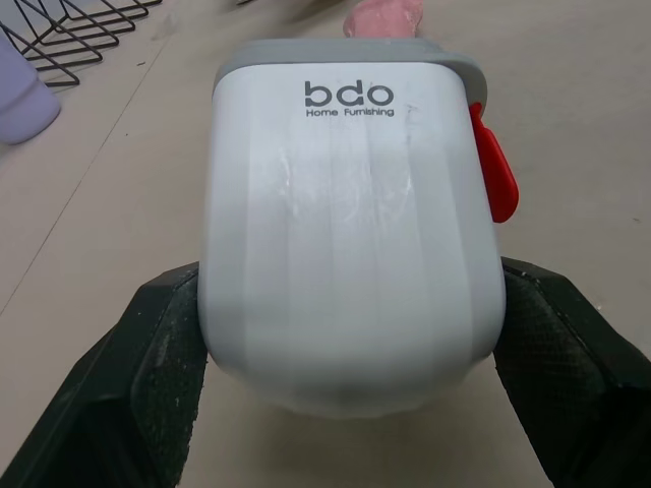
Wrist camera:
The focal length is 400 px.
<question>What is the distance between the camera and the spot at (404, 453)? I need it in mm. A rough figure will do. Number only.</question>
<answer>93</answer>
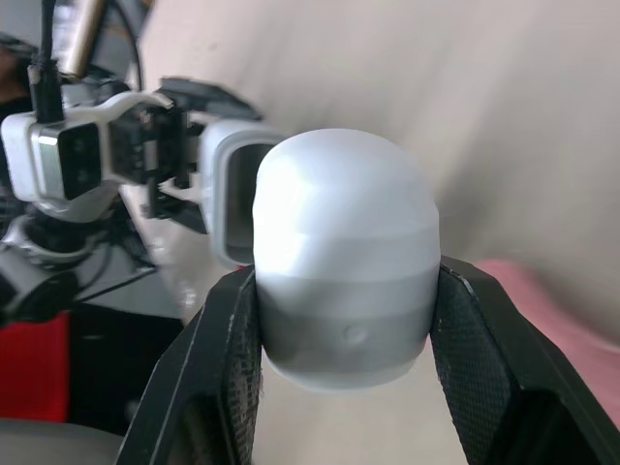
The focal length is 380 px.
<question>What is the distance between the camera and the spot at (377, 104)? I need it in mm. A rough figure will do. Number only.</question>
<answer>234</answer>
